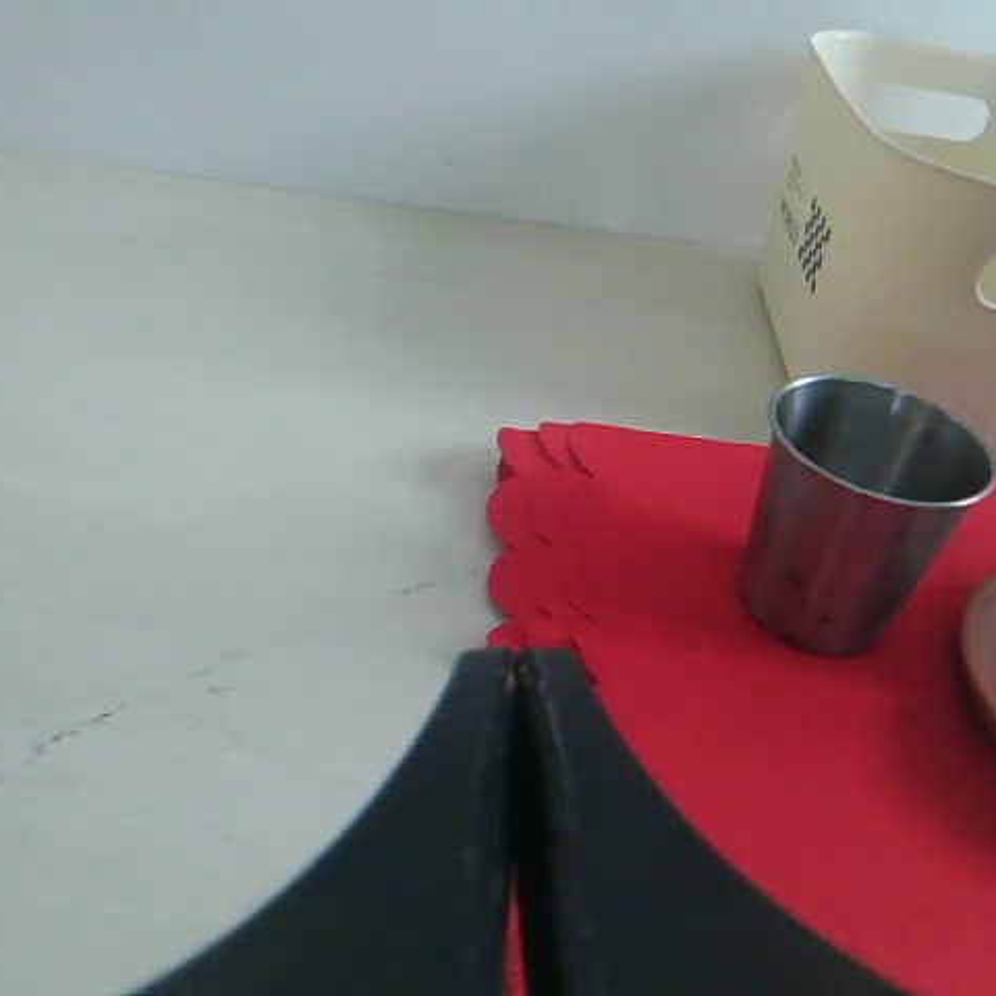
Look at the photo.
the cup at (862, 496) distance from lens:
307 mm.
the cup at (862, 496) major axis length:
95 mm.
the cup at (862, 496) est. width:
62 mm.
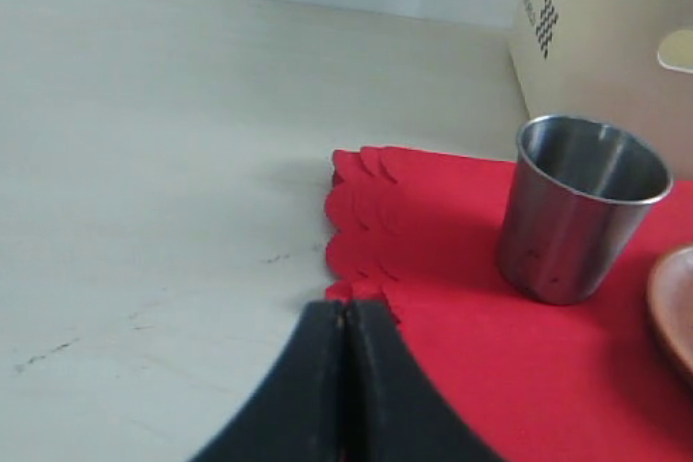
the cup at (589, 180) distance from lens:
369 mm.
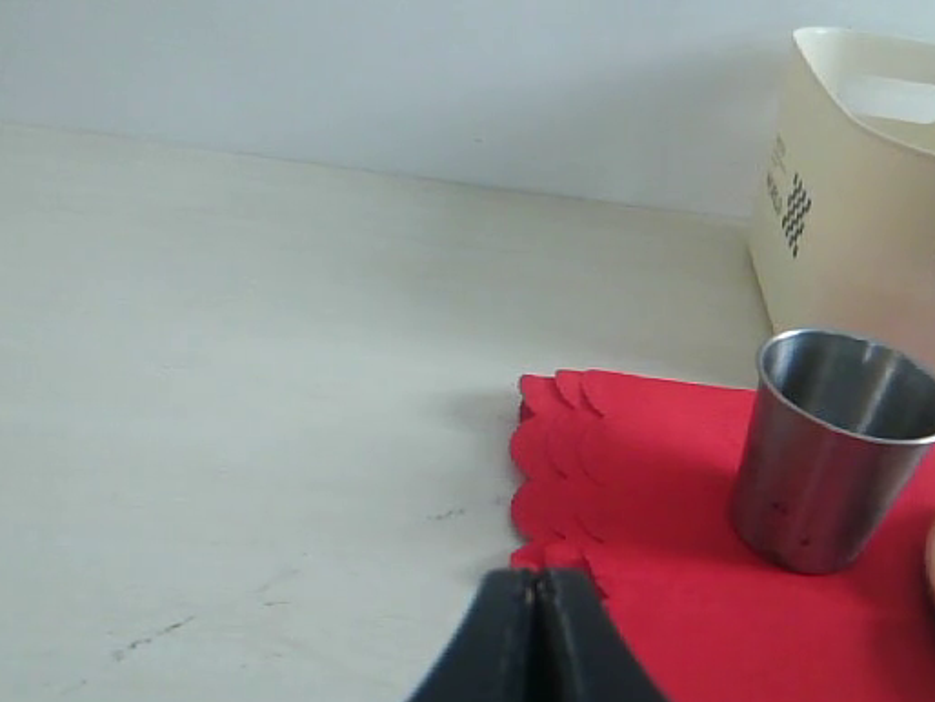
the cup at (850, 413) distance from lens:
361 mm.
